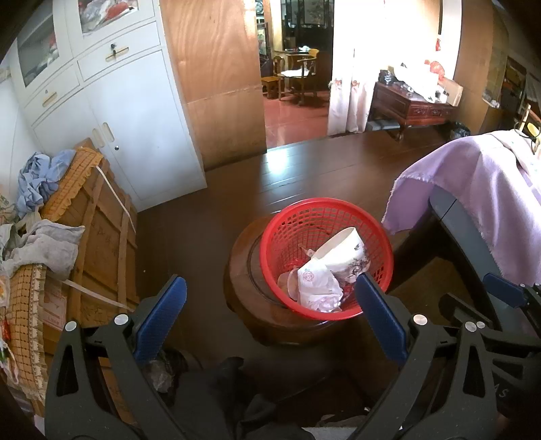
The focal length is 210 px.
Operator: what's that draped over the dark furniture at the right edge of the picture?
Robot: a lilac cloth
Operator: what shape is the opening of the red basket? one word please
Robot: round
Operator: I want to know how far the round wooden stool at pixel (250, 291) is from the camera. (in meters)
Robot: 0.43 metres
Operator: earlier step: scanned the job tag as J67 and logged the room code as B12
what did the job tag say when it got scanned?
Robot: the job tag said J67.
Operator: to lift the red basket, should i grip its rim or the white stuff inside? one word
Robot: rim
